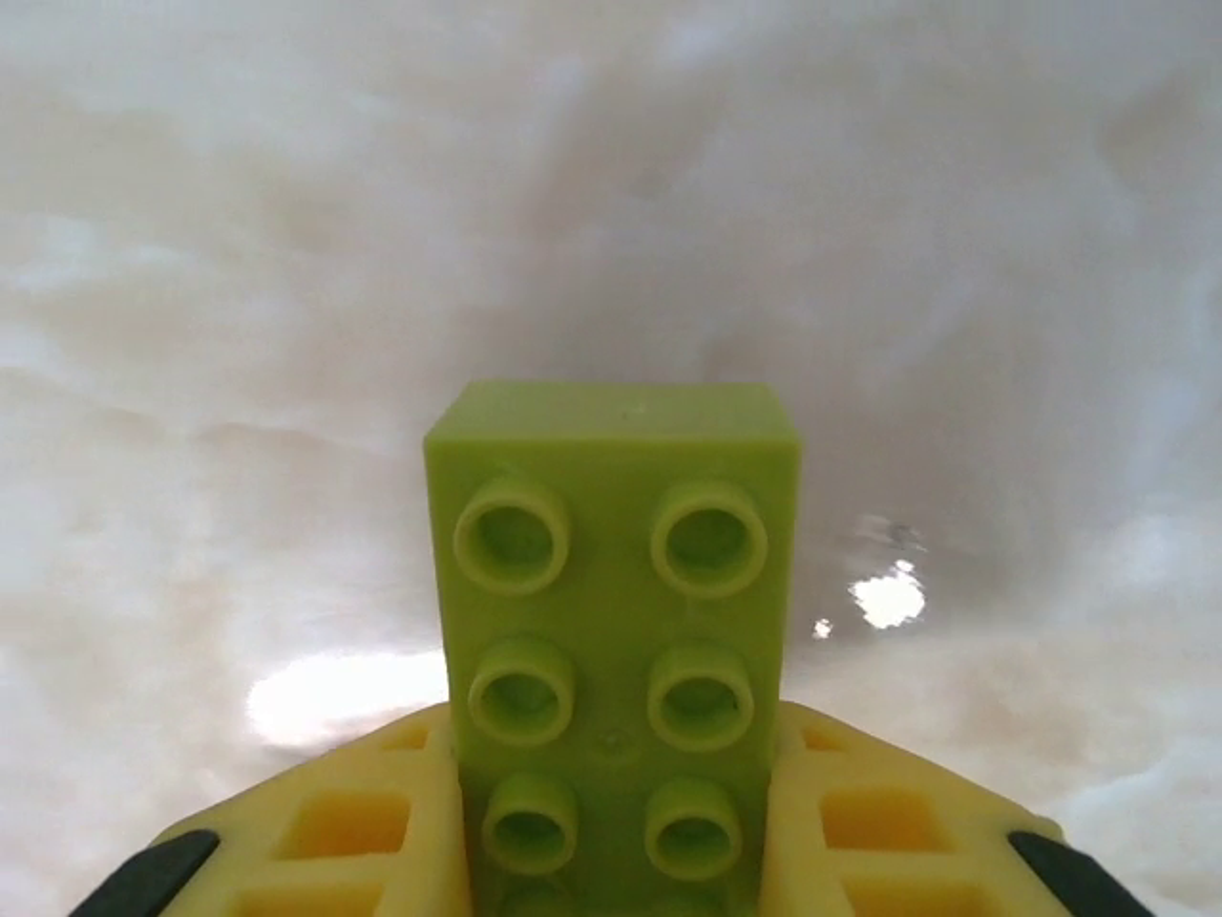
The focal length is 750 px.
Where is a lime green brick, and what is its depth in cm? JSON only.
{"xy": [613, 520], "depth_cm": 6.5}
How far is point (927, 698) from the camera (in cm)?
11.2
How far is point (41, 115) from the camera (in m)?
0.10
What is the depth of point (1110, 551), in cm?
10.4
